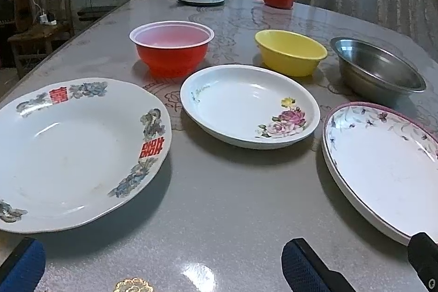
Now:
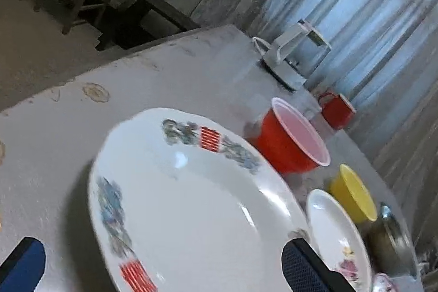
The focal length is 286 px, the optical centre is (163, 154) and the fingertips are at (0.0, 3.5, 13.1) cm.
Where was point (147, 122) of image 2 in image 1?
[6, 113]
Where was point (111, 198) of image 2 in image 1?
out of view
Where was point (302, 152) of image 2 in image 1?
[174, 49]
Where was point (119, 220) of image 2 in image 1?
out of view
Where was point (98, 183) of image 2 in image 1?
out of view
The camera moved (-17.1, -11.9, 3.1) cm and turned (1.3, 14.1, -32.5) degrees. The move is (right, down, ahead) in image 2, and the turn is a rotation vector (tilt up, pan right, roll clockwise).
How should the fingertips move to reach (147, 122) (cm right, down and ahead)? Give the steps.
In image 1: (6, 113)
Lens distortion: too large to triangulate
Estimated depth ≈ 19.9 cm
Right of the camera = (x - centre x) × depth / focal length = (147 - 163) × 19.9 / 286 = -1.1 cm
Down from the camera = (y - centre y) × depth / focal length = (122 - 154) × 19.9 / 286 = -2.2 cm
Offset = (right, down, depth) - fingertips = (-1.1, -2.2, 19.9) - (0.0, 3.5, 13.1) = (-1.1, -5.7, 6.8) cm
Is that point where the fingertips would close? no
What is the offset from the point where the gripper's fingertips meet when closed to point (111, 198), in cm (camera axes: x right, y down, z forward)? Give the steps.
In image 1: out of view, so can't triangulate
Estimated depth ≈ 14.6 cm
Right of the camera = (x - centre x) × depth / focal length = (111 - 163) × 14.6 / 286 = -2.7 cm
Down from the camera = (y - centre y) × depth / focal length = (198 - 154) × 14.6 / 286 = 2.2 cm
Offset = (right, down, depth) - fingertips = (-2.7, 2.2, 14.6) - (0.0, 3.5, 13.1) = (-2.7, -1.3, 1.5) cm
Is that point where the fingertips would close? no
